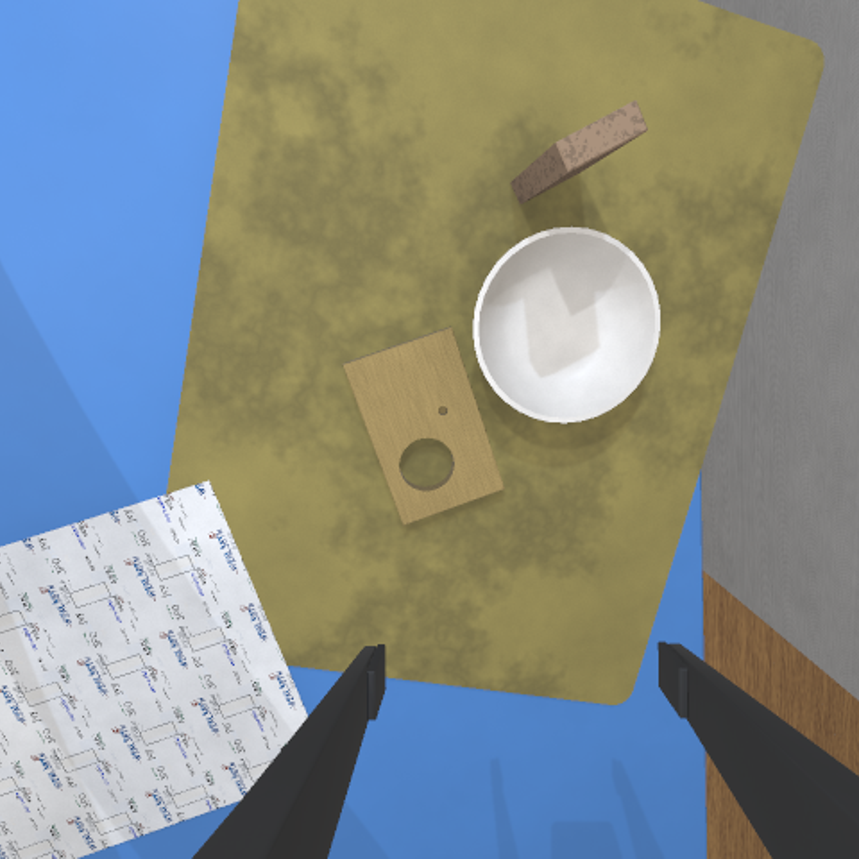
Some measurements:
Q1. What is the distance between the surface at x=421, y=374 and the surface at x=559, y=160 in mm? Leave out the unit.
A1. 138

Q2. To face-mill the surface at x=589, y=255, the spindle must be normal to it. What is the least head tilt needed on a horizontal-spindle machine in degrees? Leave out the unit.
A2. 38

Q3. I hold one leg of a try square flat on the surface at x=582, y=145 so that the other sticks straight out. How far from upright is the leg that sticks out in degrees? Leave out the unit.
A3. 0

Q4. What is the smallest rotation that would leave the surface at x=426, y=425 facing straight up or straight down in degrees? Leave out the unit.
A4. 0

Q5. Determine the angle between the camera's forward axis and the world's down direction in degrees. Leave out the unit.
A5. 13

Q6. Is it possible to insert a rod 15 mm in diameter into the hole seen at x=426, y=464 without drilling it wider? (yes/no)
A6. yes

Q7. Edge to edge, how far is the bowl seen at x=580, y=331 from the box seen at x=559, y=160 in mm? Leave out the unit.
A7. 18

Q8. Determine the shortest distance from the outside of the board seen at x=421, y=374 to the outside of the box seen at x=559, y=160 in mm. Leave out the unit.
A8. 79

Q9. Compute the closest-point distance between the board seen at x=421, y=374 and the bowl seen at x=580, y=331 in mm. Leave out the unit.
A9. 15

